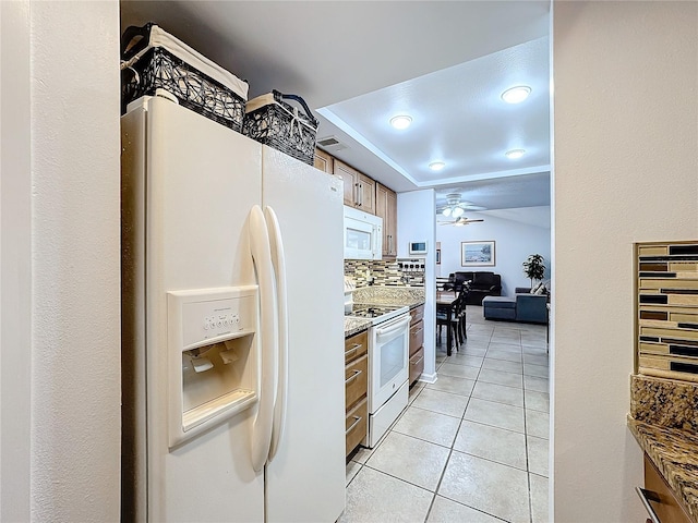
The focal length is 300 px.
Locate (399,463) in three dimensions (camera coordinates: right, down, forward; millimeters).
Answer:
(343, 1368, 2020)

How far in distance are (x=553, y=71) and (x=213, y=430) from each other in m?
1.59

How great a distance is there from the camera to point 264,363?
100cm

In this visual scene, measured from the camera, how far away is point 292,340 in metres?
1.18

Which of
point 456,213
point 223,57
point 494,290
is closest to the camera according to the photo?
point 223,57

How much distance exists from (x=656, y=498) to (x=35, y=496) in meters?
1.47

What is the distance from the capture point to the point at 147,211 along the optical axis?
80cm

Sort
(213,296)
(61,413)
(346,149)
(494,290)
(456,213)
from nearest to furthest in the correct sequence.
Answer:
(61,413) < (213,296) < (346,149) < (456,213) < (494,290)

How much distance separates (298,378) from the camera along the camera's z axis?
1213mm

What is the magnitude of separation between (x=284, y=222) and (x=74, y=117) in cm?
62

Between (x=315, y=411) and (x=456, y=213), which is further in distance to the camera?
(x=456, y=213)

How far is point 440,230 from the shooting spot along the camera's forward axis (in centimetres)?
992

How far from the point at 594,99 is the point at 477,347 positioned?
4.56 m

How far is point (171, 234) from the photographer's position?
2.61 feet

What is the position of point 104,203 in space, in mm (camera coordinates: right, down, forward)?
(-598, -142, 729)

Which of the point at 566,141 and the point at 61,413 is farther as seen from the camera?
the point at 566,141

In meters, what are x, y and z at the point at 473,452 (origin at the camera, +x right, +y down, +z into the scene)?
(0.89, 1.37, 2.13)

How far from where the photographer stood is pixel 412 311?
124 inches

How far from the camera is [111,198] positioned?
745mm

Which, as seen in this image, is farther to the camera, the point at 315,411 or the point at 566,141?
the point at 315,411

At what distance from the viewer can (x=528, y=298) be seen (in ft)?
21.7

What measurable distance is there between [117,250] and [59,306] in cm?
17

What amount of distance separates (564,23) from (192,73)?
1212 mm
